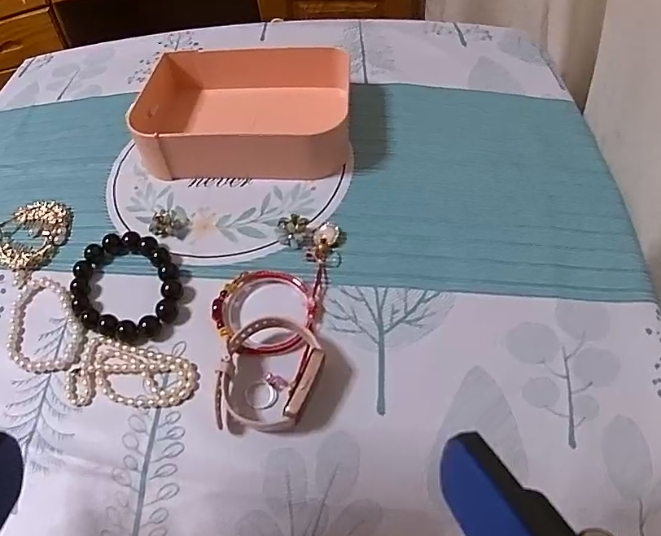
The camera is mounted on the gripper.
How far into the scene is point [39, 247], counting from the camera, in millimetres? The camera is 352 millimetres from point [39, 247].
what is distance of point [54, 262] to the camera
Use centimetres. Approximately 34 centimetres.
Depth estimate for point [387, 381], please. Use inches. It's roughly 11 inches from the lens.
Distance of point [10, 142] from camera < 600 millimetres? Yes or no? yes
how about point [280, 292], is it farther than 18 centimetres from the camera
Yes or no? yes
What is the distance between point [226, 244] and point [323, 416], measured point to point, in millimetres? Best guess: 143 millimetres.
